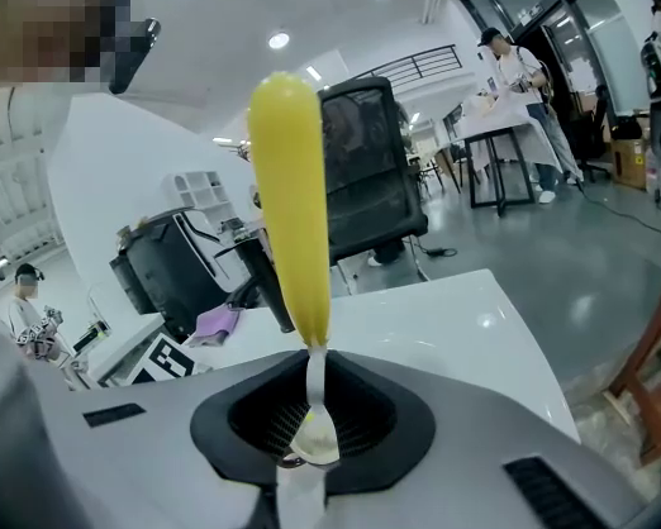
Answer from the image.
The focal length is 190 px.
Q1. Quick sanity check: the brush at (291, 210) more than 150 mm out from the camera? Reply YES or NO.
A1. NO.

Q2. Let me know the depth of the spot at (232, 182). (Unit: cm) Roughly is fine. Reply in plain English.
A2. Seen from the camera, the spot at (232, 182) lies at a depth of 329 cm.

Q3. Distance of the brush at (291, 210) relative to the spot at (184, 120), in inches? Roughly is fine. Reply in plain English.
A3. In the real scene, the spot at (184, 120) and the brush at (291, 210) are separated by 259 in, point to point.

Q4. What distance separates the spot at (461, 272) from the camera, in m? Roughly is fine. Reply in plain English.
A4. Along the camera's viewing axis, the spot at (461, 272) is 1.03 m out.

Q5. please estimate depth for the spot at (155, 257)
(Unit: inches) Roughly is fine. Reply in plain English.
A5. The spot at (155, 257) has a depth from the camera of 39 in.

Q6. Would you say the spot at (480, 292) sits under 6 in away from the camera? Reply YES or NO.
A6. NO.

